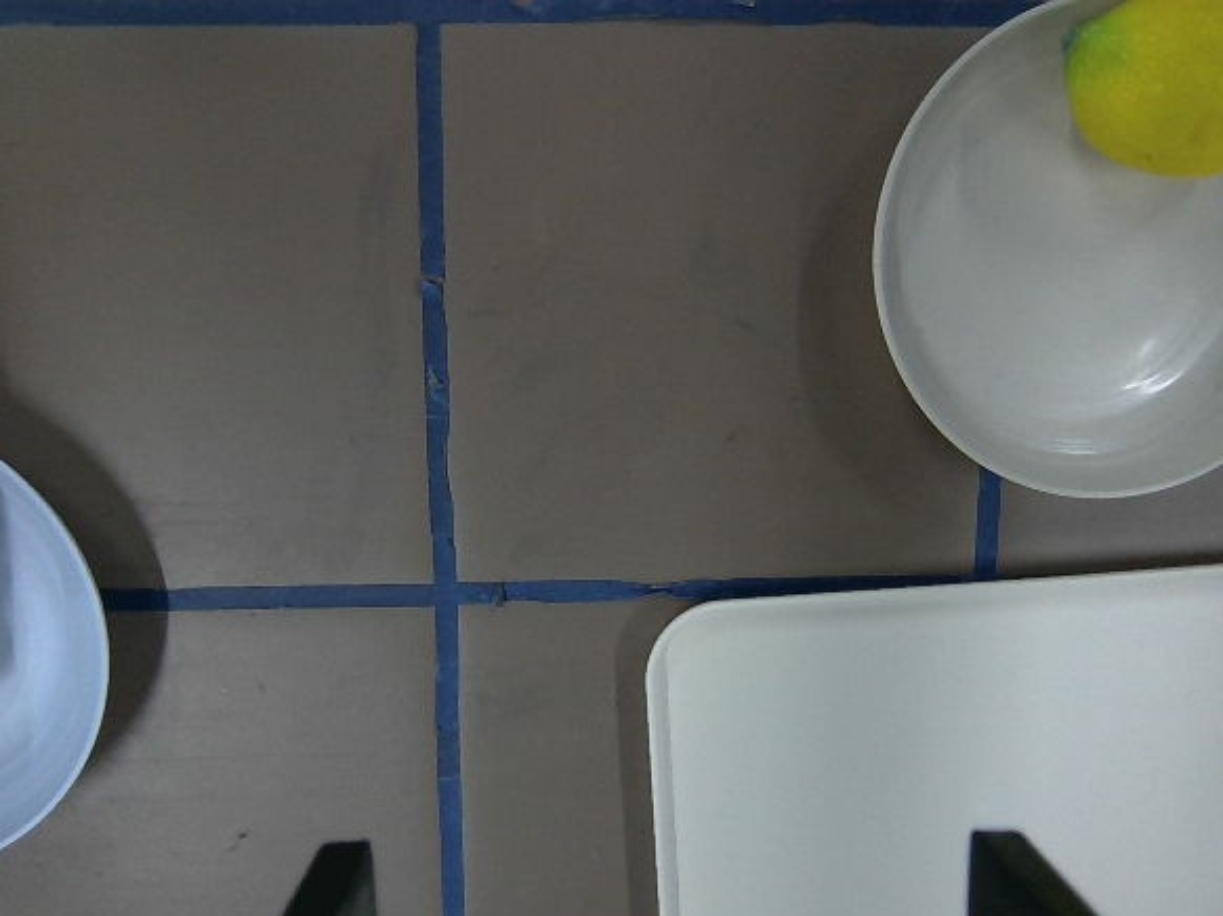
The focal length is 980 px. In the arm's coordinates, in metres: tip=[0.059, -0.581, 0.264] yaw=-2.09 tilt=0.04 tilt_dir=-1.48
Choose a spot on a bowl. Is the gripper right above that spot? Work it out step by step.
Bowl: pixel (22, 610)
Going straight down, the gripper lands at: (600, 584)
Error right in the image ≈ -0.247 m
Error up in the image ≈ -0.004 m
Image right, in the arm's axes = (cos(yaw), sin(yaw)) = (cos(-2.09), sin(-2.09)) = (-0.496, -0.868)
Image up, in the arm's axes = (-sin(yaw), cos(yaw)) = (0.868, -0.496)
Move = error right × image right + error up × image up = -0.247 × (-0.496, -0.868) + (-0.004) × (0.868, -0.496) = (0.119, 0.216) m
New position = tip + move = (0.059, -0.581) + (0.119, 0.216) = (0.178, -0.365) m
Distance to move = √(0.119² + 0.216²) = 0.247 m
Lined up (within 0.02 m)? 0.247 ≥ 0.02, so no
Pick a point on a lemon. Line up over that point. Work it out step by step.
Lemon: pixel (1161, 72)
Going straight down, the gripper lands at: (600, 584)
Error right in the image ≈ 0.201 m
Error up in the image ≈ 0.192 m
Image right, in the arm's axes = (cos(yaw), sin(yaw)) = (cos(-2.09), sin(-2.09)) = (-0.496, -0.868)
Image up, in the arm's axes = (-sin(yaw), cos(yaw)) = (0.868, -0.496)
Move = error right × image right + error up × image up = 0.201 × (-0.496, -0.868) + 0.192 × (0.868, -0.496) = (0.067, -0.270) m
New position = tip + move = (0.059, -0.581) + (0.067, -0.270) = (0.126, -0.851) m
Distance to move = √(0.067² + (-0.270)²) = 0.278 m
Lined up before the move (within 0.02 m)? 0.278 ≥ 0.02, so no
